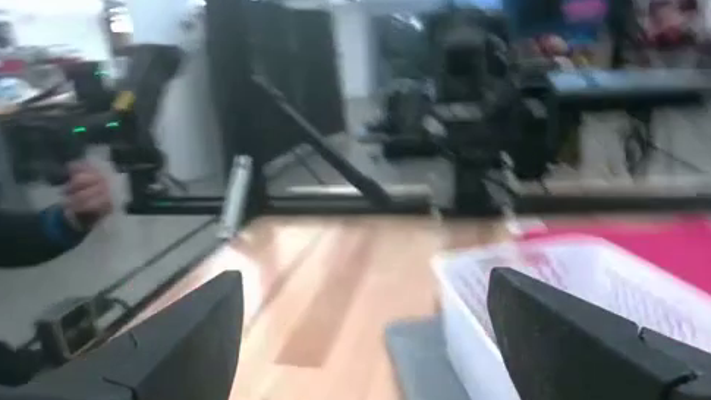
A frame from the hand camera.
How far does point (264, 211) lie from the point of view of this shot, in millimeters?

Roughly 835 millimeters.

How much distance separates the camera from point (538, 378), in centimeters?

8.9 centimeters or so.

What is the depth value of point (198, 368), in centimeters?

It's roughly 7.5 centimeters from the lens.

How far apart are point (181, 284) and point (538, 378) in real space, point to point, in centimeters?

I get 56.0 centimeters.

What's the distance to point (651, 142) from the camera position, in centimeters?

Somewhere near 142.0 centimeters.

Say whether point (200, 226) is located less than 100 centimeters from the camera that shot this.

Yes

